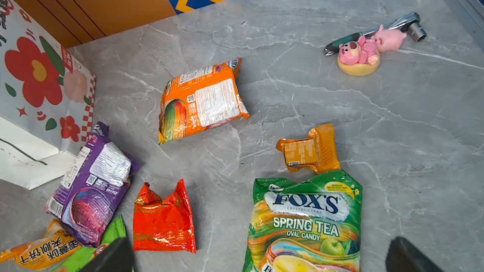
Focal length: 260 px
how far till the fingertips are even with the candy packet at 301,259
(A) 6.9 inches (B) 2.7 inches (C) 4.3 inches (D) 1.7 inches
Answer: (C)
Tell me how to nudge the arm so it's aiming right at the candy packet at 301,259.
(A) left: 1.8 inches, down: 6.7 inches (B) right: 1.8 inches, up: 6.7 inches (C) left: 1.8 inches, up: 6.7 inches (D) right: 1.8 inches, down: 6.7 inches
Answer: (D)
